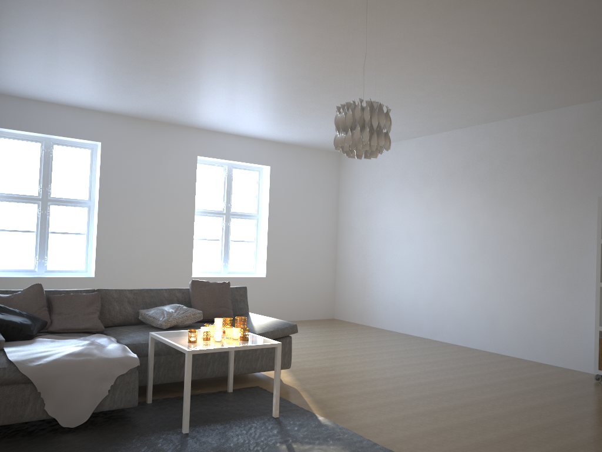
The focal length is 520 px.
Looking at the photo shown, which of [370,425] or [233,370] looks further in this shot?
[233,370]

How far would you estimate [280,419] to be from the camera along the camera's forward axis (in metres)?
3.47

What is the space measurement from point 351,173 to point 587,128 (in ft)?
12.5

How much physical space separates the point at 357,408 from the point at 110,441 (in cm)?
172

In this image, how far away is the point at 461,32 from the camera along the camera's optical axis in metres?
3.84

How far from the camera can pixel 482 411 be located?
3845mm

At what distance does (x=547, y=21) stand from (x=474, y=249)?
133 inches

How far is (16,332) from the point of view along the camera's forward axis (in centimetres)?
350

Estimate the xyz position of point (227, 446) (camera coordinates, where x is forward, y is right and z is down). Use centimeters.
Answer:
(297, -42, 121)

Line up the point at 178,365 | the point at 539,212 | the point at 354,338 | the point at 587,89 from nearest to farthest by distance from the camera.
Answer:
the point at 178,365 < the point at 587,89 < the point at 539,212 < the point at 354,338

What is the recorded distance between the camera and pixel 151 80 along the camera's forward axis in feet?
17.3

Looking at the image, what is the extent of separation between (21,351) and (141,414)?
2.80ft

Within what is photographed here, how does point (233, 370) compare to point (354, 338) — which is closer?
point (233, 370)

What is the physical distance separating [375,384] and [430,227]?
3.18m

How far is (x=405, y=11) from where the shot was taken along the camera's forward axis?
355 cm

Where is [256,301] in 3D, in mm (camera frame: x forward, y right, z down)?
(7913, -683, 1022)

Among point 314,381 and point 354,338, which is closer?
point 314,381

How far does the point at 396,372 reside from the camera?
498 centimetres

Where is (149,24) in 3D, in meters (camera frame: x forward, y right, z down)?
(3.93, -1.14, -1.58)

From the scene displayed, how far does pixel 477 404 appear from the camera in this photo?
159 inches

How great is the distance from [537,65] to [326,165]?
14.9 ft

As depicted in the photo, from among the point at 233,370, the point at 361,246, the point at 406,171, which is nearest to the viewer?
the point at 233,370

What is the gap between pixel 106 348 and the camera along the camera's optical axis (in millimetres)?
3477
